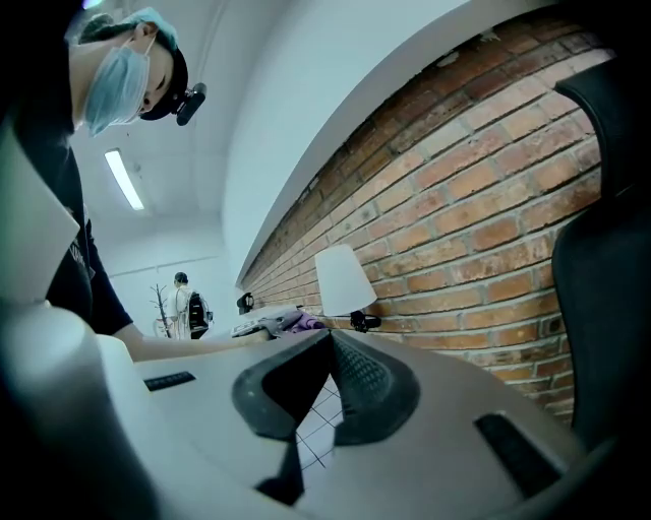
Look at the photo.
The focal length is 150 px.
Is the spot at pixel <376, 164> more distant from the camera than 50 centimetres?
No.

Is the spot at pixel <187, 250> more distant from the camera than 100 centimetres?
Yes.

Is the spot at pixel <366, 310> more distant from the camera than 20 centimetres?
Yes.

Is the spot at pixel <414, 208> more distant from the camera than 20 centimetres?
Yes.

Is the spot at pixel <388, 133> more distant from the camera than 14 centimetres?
Yes.

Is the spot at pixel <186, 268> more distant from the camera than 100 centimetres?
Yes.

